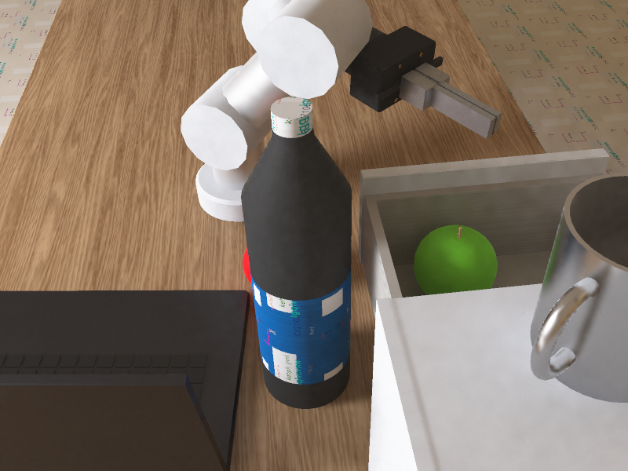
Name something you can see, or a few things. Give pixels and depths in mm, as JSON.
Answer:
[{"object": "bottle", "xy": [300, 261], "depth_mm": 540}]

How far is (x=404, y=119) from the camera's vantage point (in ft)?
3.436

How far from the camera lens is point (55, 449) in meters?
0.553

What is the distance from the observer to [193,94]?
1119 mm

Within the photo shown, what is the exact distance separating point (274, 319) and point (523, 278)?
22.5cm

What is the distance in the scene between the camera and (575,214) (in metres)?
0.397

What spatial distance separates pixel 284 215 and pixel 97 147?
23.26 inches

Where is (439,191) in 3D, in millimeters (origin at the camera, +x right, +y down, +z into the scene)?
(106, -38, 590)

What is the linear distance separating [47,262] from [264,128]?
0.308 meters

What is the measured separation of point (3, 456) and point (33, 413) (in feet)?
0.369

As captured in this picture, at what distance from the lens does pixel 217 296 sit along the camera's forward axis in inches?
30.40

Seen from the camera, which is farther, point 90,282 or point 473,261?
point 90,282

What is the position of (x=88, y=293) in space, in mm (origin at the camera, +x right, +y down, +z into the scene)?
(-253, 66, 780)

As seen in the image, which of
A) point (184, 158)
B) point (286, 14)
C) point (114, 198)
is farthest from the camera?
point (184, 158)

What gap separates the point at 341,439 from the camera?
64.9cm

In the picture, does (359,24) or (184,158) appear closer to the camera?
(359,24)

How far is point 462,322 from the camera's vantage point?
442 millimetres

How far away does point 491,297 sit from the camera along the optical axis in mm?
457
